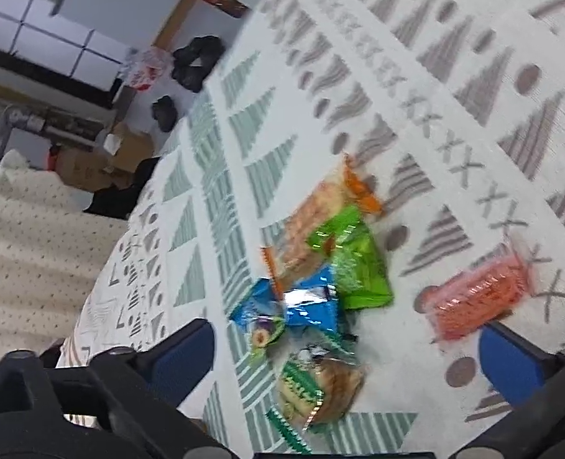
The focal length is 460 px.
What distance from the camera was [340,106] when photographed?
33.4cm

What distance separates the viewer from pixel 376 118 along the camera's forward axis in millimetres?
301

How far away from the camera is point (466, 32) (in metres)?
0.25

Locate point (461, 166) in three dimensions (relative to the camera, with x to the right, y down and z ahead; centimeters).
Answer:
(9.7, -3.4, 23.7)

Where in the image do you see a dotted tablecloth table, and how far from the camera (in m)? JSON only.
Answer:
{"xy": [33, 251], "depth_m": 0.936}

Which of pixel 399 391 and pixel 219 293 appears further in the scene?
pixel 219 293

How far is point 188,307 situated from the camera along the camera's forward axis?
471 mm

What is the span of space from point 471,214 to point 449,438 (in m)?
0.12

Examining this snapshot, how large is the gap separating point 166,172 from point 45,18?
9.266 ft

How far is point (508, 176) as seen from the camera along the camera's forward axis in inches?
8.26

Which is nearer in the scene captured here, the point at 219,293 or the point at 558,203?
the point at 558,203

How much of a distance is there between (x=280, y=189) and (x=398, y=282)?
0.15m

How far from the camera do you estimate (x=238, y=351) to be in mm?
371

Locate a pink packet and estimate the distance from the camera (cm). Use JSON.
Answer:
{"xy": [478, 294], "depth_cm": 19.1}

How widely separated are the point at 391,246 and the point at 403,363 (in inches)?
2.72

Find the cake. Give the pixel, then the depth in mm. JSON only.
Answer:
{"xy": [322, 392], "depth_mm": 251}

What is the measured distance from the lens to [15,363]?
8.3cm

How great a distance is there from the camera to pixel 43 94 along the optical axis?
9.752 ft

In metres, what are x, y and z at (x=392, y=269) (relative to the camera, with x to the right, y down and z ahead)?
(0.063, 0.023, 0.261)
